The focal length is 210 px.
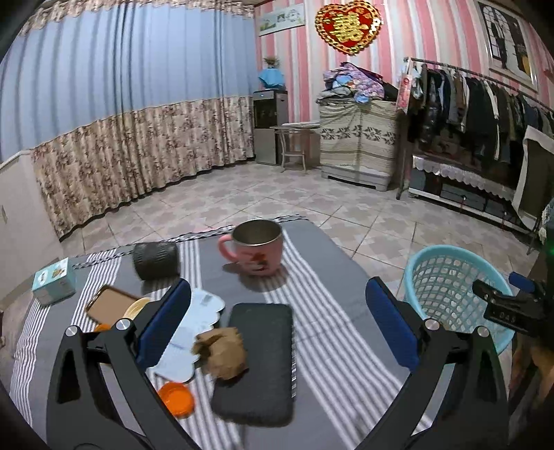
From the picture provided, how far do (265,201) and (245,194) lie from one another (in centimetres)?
26.2

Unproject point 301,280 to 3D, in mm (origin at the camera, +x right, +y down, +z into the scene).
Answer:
(37, 90, 313)

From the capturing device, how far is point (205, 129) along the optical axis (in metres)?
2.371

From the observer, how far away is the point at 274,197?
1830mm

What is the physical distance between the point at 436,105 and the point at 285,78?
198.1cm

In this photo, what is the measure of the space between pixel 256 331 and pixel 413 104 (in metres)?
2.029

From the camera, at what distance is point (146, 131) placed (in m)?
1.810

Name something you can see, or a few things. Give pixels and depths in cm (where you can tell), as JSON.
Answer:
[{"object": "crumpled brown paper ball", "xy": [222, 357], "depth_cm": 16.5}, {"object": "brown phone-like slab", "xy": [111, 306], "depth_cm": 24.5}, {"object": "pink mug", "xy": [256, 249], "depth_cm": 28.5}, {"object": "dark roll", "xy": [156, 260], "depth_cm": 29.0}, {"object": "small teal box", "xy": [55, 282]}, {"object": "dark flat case", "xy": [258, 360], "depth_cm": 18.7}]

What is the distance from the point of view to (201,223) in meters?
1.476

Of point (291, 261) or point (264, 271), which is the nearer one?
point (264, 271)

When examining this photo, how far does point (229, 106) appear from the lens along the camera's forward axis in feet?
8.055

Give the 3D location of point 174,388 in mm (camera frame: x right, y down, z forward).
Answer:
(-108, 178, 154)

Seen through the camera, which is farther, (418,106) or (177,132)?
(177,132)

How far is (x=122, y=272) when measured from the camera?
0.323 meters

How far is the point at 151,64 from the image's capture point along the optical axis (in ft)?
4.975

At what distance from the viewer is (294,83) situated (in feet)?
7.824

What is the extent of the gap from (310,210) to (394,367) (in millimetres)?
1445

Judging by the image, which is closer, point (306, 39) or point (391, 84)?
point (391, 84)
